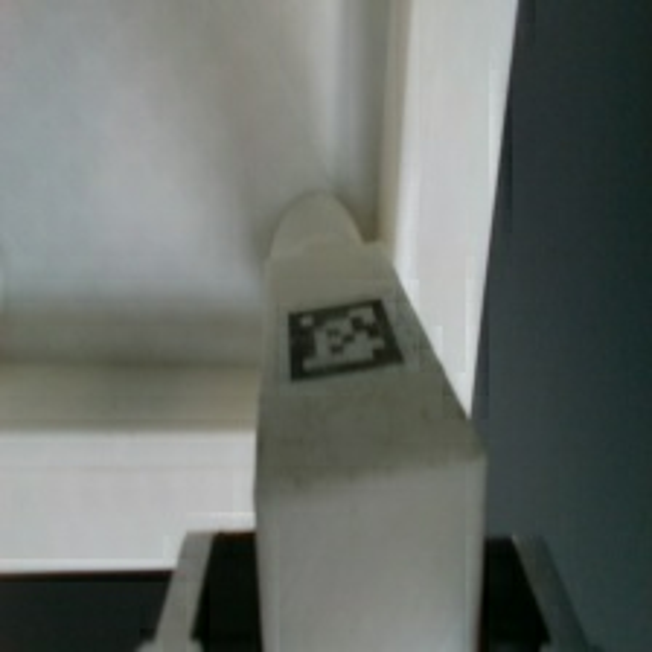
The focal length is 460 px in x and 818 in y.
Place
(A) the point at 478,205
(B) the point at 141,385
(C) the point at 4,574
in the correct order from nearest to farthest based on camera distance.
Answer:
(A) the point at 478,205 < (B) the point at 141,385 < (C) the point at 4,574

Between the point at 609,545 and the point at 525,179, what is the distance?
0.337 ft

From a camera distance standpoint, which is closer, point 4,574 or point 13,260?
point 13,260

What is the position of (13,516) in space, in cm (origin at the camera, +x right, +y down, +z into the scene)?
(-9.1, 3.1, 13.1)

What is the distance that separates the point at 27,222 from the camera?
0.454 ft

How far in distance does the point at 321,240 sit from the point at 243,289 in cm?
3.9

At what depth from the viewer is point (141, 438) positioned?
130 millimetres

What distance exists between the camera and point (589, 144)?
154mm

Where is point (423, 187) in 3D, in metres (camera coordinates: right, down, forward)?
(0.024, -0.020, 0.121)

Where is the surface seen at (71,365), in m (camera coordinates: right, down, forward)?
(-0.083, 0.008, 0.148)

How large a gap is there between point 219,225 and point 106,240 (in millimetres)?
34

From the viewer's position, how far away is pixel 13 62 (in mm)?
129

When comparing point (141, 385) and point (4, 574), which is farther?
point (4, 574)

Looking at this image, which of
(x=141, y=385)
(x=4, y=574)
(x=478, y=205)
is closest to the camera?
(x=478, y=205)

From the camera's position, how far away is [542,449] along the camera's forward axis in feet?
0.588

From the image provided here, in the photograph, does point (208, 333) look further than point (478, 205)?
Yes

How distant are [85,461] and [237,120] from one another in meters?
0.070

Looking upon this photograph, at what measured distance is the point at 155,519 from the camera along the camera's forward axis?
0.445 feet

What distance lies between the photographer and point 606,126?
0.153 metres

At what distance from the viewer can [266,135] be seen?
5.48 inches

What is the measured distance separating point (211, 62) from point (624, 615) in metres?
0.213

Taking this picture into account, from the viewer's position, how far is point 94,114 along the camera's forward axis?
0.439 feet

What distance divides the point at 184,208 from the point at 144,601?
9.1 cm
